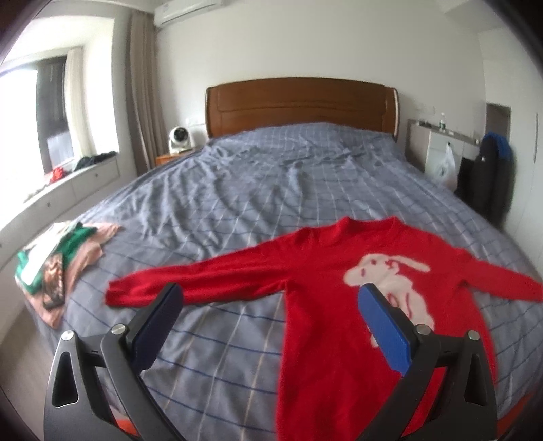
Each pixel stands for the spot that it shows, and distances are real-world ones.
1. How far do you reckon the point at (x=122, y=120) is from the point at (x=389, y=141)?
100.1 inches
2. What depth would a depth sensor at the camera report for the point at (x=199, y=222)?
20.0 inches
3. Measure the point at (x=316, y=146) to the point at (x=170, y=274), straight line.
47.0 inches
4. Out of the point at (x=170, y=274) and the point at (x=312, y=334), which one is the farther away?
the point at (x=170, y=274)
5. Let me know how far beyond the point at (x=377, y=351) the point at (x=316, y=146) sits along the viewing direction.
41.7 inches
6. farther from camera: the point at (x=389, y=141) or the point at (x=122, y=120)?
the point at (x=122, y=120)
